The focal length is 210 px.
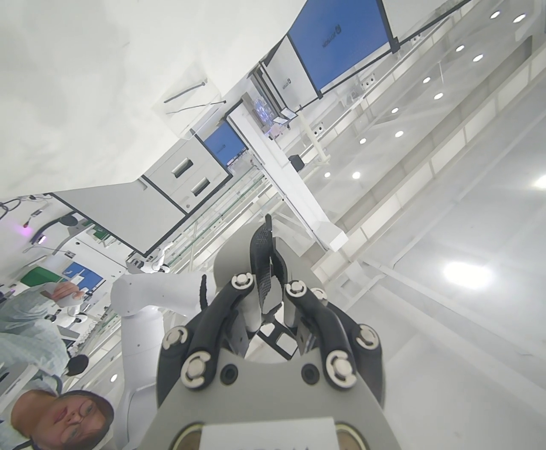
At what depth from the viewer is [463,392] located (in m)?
1.96

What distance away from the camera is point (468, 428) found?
1752 mm

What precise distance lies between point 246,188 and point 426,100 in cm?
426.0

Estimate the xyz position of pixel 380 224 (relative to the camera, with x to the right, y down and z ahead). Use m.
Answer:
(2.048, -0.249, 3.582)

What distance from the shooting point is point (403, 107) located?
170.43 inches

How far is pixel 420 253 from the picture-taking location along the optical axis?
2996mm

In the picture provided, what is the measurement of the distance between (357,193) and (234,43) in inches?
156.38

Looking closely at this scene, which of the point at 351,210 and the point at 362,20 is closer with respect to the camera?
the point at 362,20

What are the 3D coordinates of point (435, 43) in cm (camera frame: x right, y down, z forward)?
(349.3, -411.4, 384.0)

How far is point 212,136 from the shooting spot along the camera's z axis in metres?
3.09

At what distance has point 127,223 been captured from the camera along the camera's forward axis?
3.142 feet

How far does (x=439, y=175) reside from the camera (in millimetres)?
3418

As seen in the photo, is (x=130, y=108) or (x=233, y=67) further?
(x=233, y=67)

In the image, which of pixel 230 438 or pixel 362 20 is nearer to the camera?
pixel 230 438

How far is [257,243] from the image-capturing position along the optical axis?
0.12 metres

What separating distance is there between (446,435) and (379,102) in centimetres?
600.1

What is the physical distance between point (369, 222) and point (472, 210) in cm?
139.5
